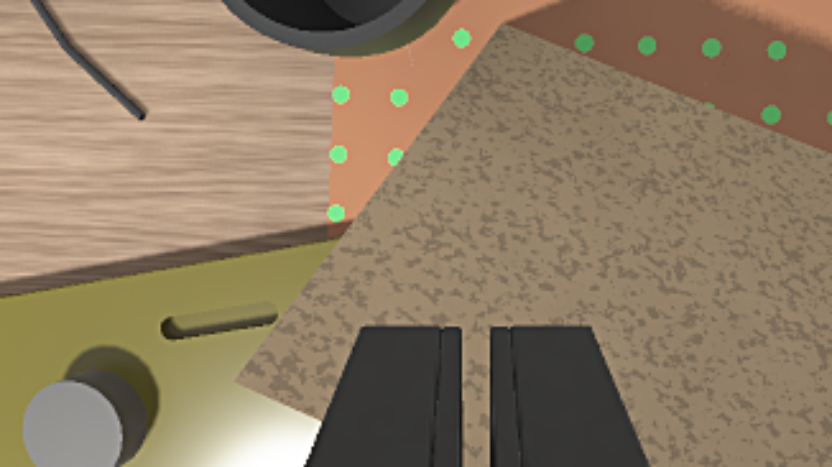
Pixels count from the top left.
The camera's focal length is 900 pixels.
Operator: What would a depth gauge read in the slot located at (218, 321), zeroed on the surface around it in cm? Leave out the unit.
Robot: 0.6
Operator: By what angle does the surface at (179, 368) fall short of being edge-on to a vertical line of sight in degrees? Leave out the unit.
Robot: 90
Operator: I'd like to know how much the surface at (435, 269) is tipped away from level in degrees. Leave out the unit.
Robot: 56
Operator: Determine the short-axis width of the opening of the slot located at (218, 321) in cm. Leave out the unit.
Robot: 0.9
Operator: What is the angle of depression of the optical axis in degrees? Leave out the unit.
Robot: 78
